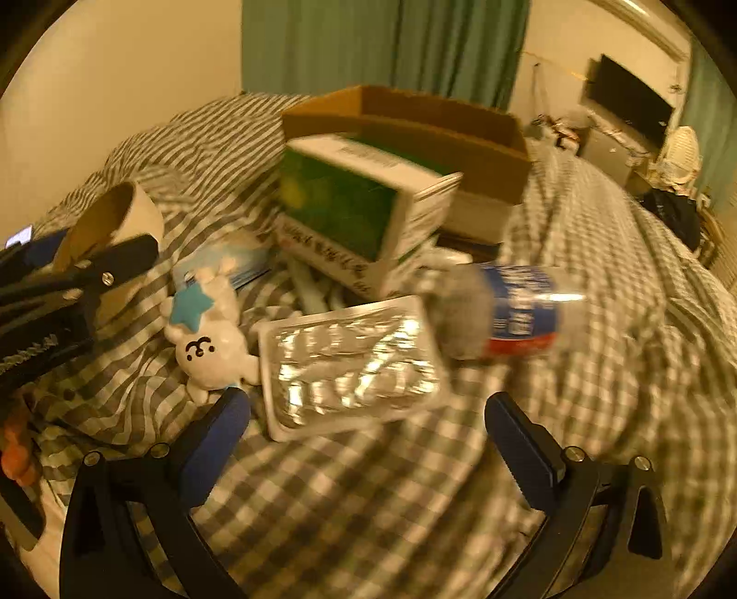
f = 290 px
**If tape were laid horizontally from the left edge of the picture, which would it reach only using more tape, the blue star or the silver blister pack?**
The silver blister pack.

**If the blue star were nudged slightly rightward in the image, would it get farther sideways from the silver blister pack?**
No.

